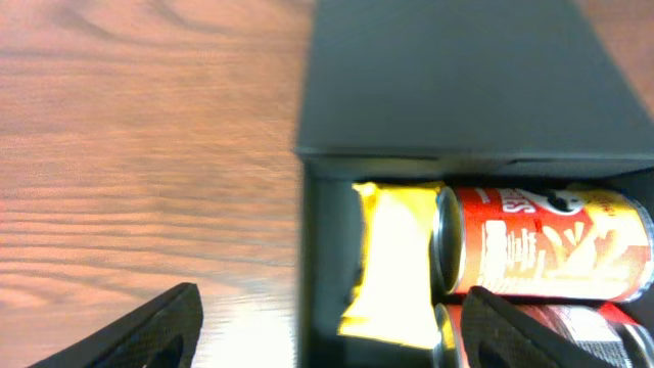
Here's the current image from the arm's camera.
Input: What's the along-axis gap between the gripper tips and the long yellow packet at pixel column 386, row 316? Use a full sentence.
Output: The long yellow packet at pixel column 386, row 316 lies ahead of the gripper tips, along the gripper axis, by 3.5 in.
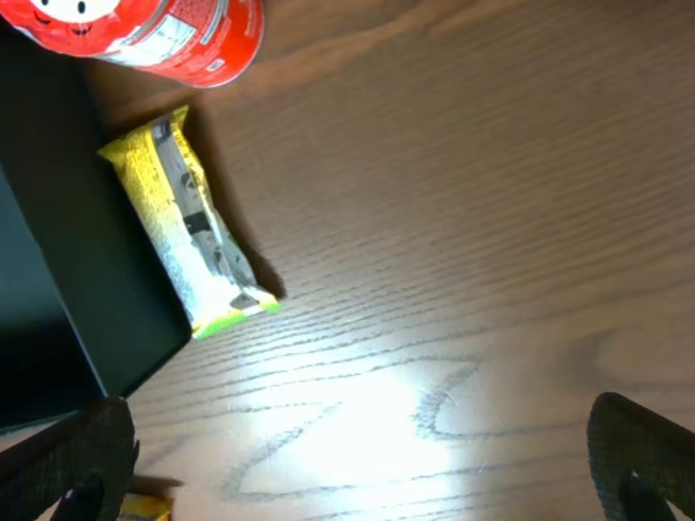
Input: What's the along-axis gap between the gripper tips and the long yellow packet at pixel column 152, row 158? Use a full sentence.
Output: The long yellow packet at pixel column 152, row 158 lies ahead of the gripper tips, along the gripper axis, by 6.8 in.
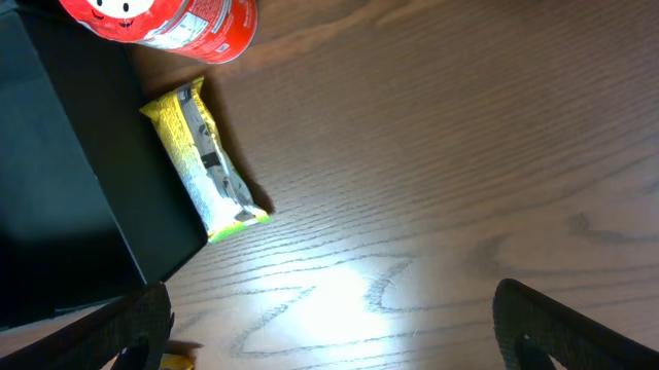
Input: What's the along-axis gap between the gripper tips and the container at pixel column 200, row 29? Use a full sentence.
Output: The container at pixel column 200, row 29 lies ahead of the gripper tips, along the gripper axis, by 5.0 in.
